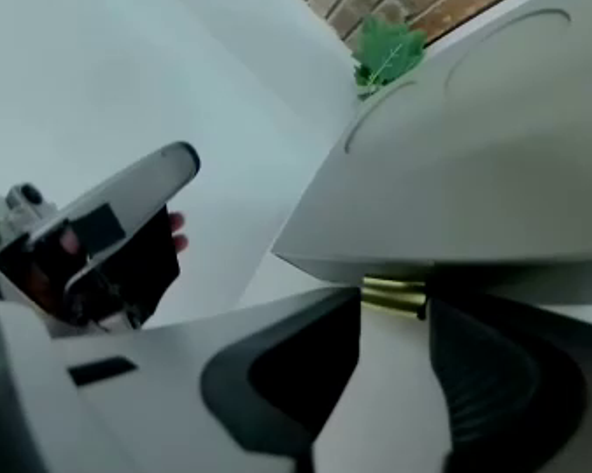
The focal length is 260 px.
Query: From this vantage point, how far off is the surface at x=491, y=223?
Result: ~6.1 cm
Query: How do the handle at pixel x=391, y=296 and the surface at x=564, y=202 compare, which is closer to the camera?
Result: The surface at x=564, y=202
